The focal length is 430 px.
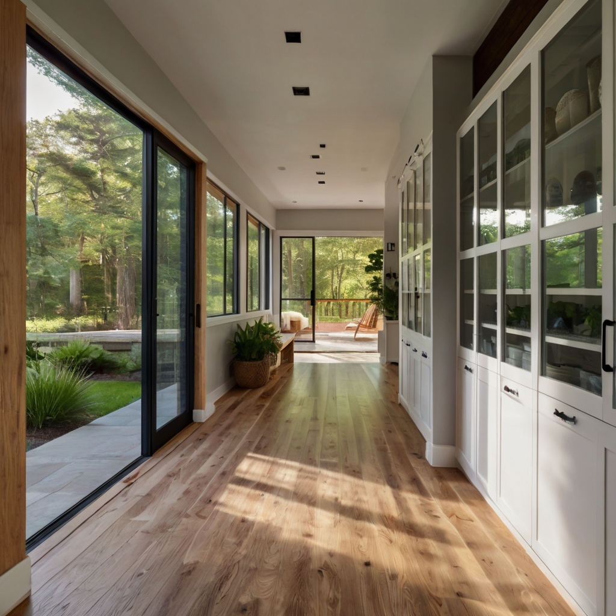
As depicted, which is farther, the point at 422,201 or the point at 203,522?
the point at 422,201

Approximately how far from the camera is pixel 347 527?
6.77ft

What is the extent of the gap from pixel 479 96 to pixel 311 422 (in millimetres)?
2796

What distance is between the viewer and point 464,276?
8.97 ft

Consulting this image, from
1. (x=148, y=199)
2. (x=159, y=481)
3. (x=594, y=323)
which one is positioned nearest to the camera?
(x=594, y=323)

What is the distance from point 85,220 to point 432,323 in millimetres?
2926

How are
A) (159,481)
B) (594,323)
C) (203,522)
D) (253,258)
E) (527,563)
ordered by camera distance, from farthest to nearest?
(253,258), (159,481), (203,522), (527,563), (594,323)

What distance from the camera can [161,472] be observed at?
2.70 m

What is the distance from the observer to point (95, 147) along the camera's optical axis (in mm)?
3486

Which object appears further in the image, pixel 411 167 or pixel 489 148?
pixel 411 167

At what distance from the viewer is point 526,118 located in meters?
1.85

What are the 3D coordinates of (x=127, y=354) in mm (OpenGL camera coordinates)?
(-1683, -434, -3990)

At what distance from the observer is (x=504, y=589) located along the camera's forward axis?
1604mm

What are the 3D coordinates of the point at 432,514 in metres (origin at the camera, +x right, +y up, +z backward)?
(0.64, -1.06, -2.20)

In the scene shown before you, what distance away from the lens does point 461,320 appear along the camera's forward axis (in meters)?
2.77

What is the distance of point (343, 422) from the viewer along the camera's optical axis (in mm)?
3830

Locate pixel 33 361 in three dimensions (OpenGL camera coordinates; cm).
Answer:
(-205, -40, -321)

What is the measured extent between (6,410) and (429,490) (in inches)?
84.0

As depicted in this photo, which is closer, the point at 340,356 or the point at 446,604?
the point at 446,604

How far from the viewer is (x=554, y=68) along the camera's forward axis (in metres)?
1.62

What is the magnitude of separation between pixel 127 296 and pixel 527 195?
3313 mm

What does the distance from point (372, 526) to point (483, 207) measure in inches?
69.6

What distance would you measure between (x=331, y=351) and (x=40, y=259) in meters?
6.15
